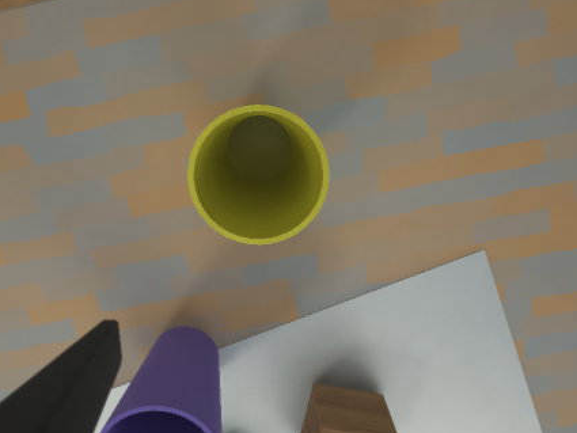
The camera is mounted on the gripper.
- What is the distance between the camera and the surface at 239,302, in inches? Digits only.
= 15.6
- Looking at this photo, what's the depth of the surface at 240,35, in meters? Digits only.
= 0.350
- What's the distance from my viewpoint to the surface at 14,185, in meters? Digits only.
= 0.367
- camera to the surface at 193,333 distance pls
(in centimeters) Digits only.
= 39.0
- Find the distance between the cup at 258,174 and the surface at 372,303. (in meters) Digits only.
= 0.125
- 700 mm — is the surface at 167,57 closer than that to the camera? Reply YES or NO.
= YES
